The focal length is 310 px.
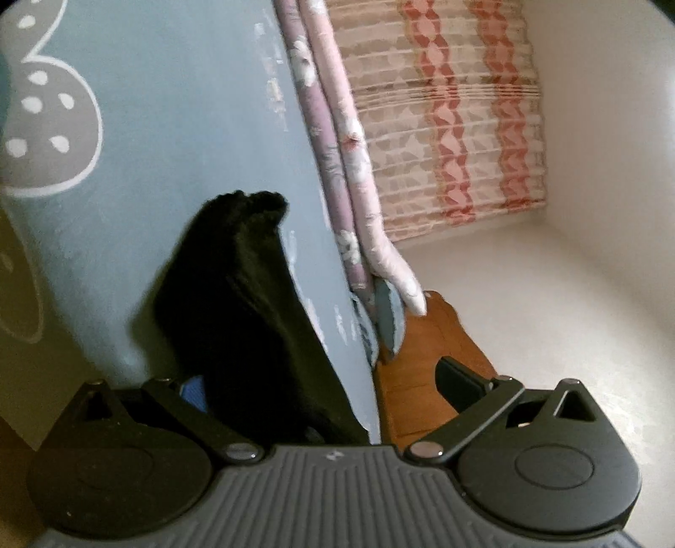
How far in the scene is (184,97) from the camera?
0.145 metres

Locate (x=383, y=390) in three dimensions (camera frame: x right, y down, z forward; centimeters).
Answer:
(24.3, 51.2, 144.4)

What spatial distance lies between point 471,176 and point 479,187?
136 millimetres

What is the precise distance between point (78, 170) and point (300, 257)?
12.69 inches

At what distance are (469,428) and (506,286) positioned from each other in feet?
8.080

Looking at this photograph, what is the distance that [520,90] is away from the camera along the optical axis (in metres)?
2.093

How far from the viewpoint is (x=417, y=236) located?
2.804 meters

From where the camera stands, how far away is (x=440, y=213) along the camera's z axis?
2.741 m

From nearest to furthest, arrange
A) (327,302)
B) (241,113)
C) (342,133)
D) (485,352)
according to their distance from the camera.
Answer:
(241,113) < (327,302) < (342,133) < (485,352)

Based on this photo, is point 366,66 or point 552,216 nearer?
point 366,66

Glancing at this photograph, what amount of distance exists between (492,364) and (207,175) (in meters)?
1.873

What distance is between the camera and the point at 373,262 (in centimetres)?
134.8

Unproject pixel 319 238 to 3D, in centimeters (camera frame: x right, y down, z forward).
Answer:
(-2.9, -9.6, 65.2)

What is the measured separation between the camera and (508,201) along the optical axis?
269.1cm

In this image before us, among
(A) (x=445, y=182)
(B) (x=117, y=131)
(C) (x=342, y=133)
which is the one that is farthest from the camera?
(A) (x=445, y=182)

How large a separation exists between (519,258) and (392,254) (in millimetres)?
1689

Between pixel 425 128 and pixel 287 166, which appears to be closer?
pixel 287 166

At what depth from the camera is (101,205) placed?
0.270 ft

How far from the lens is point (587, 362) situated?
4.711 ft

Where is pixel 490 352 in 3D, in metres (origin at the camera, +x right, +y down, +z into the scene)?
(0.964, 0.414, 1.725)

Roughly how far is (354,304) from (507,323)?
3.998ft

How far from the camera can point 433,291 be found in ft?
7.246
